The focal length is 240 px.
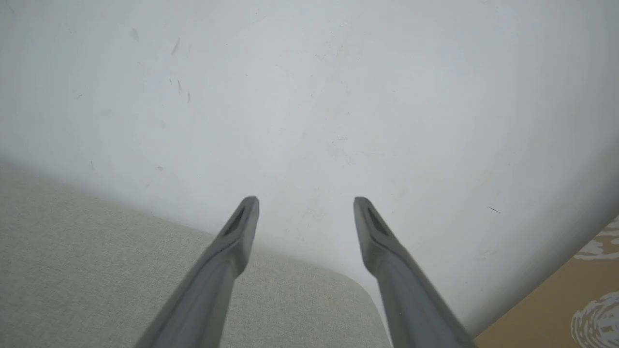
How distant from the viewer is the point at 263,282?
0.371m

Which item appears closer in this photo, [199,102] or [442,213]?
[199,102]

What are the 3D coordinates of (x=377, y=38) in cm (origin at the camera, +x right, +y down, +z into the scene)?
(10.5, -20.3, 35.5)

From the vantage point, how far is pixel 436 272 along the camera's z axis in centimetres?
60.3

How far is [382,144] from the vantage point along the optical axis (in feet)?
1.430

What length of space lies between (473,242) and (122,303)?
66.7 centimetres

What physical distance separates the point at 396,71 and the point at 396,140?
0.119 m

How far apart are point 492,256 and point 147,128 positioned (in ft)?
2.662

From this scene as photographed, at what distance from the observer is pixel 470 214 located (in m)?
0.515

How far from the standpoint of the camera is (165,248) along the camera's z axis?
342 millimetres

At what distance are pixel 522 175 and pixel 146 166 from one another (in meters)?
0.747

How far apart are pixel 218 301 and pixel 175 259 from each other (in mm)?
321

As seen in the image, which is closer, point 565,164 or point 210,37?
point 210,37

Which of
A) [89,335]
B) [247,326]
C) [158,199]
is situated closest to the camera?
[89,335]

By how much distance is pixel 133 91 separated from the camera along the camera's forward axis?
0.390 m

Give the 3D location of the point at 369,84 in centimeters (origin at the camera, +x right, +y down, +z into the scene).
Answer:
(10.1, -14.4, 38.7)

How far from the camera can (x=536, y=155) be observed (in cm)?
44.9

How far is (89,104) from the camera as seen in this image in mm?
399

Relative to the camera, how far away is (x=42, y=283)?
0.763 ft

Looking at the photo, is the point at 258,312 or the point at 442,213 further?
the point at 442,213

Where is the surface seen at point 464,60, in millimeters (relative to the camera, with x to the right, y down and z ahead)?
(249, -179, 368)

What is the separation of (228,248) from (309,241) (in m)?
0.492

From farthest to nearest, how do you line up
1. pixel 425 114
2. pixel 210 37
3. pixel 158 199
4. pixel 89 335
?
1. pixel 158 199
2. pixel 425 114
3. pixel 210 37
4. pixel 89 335
